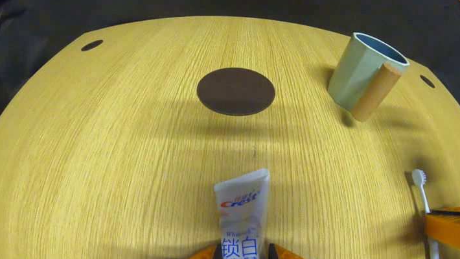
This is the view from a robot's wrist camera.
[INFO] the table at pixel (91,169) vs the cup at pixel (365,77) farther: The cup
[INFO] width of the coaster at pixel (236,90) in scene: 91 mm
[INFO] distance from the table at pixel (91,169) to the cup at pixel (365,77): 308 mm
